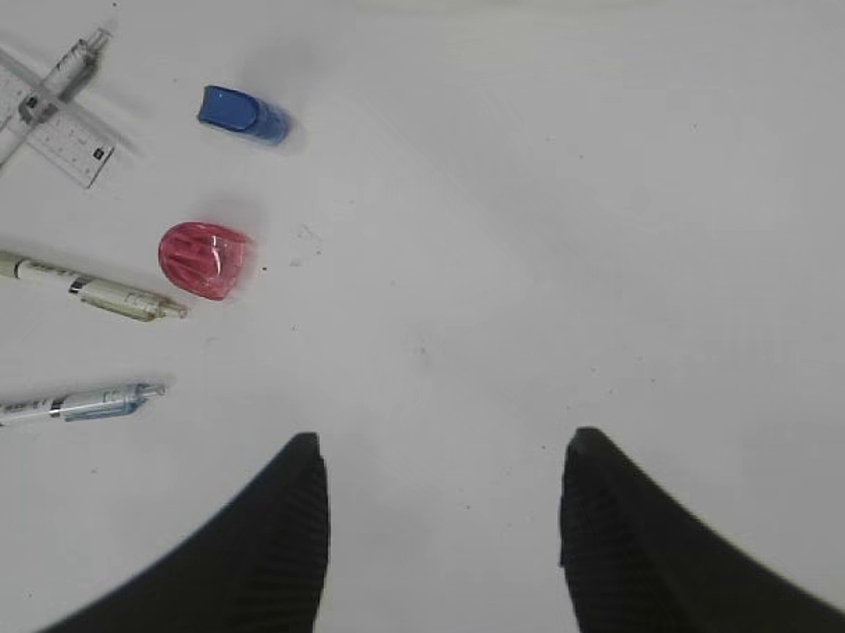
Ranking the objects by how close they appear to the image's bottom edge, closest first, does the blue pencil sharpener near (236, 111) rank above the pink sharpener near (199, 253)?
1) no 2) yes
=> 1)
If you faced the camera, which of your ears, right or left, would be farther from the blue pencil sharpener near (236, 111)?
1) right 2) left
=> 2)
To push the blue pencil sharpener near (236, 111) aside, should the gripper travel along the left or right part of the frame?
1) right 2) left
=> 2)
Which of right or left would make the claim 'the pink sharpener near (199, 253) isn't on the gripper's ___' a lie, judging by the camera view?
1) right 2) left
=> 2)
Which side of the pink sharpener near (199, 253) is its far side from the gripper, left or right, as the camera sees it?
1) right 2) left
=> 2)
